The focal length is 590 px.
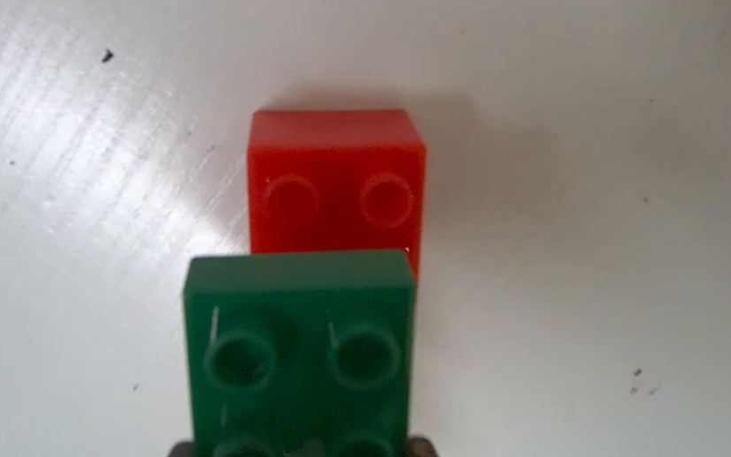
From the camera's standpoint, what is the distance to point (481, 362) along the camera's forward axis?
0.157 meters

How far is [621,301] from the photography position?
0.156 meters

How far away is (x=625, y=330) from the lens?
0.524 ft

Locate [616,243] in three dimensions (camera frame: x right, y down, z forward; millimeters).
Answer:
(57, 2, 149)

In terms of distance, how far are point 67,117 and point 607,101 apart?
0.114 meters

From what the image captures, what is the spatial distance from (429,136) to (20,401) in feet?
0.371

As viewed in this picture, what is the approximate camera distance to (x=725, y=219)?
15.1 centimetres

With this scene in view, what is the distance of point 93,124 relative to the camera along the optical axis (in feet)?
0.376

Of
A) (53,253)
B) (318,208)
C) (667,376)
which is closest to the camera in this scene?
(318,208)

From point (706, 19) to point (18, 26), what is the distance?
14.0 centimetres

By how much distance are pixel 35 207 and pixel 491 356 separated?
0.112 meters

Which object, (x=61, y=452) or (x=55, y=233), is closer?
(x=55, y=233)

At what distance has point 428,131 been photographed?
128 mm

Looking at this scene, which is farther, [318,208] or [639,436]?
[639,436]

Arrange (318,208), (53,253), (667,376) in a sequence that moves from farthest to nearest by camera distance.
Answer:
(667,376)
(53,253)
(318,208)

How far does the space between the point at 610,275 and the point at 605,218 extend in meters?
0.015

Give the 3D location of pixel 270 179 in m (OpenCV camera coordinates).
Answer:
(-0.017, -0.008, 0.102)

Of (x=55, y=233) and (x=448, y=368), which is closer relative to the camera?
(x=55, y=233)

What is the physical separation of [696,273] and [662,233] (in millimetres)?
15

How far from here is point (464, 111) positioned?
128 millimetres

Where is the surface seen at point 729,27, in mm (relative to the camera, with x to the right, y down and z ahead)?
(75, -40, 131)

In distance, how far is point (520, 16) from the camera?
121mm

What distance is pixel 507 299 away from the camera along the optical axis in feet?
0.494
